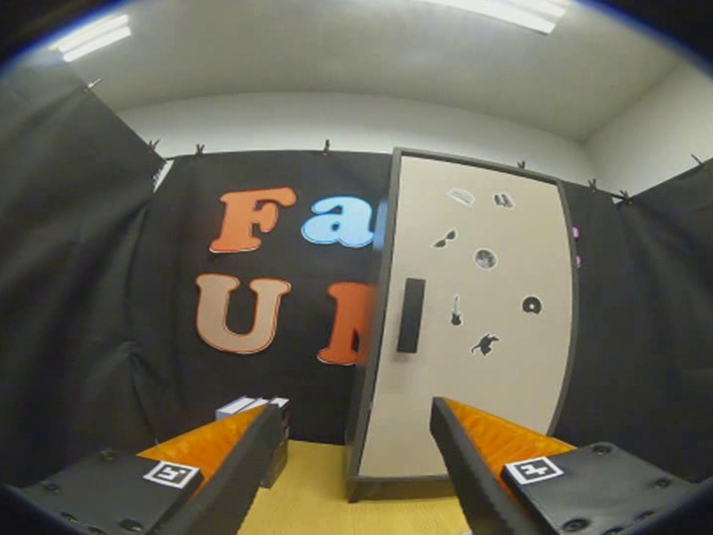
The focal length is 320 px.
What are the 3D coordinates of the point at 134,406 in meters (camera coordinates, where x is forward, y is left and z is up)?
(0.811, 0.760, -0.522)

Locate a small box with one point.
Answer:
(277, 460)

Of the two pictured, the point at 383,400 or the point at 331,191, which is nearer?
the point at 383,400

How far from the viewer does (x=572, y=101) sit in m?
1.863

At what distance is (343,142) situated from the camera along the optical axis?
2.082 meters

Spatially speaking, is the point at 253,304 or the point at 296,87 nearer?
the point at 253,304

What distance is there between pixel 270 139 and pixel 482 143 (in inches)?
60.73

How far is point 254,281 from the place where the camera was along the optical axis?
1.024 meters

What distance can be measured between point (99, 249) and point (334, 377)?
36.10 inches

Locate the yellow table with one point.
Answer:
(328,530)

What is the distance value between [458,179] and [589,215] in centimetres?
95.0

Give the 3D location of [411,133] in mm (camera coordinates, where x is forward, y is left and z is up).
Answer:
(2151, -399, 1131)

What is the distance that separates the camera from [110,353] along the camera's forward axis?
811mm

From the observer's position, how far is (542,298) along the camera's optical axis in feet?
1.796

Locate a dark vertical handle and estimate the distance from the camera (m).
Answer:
(410, 315), 0.491 m

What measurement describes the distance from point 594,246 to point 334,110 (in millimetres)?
2032

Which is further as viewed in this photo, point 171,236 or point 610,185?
point 610,185

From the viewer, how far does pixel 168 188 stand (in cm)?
114.0

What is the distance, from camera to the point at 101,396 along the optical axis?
72.2cm

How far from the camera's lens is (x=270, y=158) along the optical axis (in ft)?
4.071
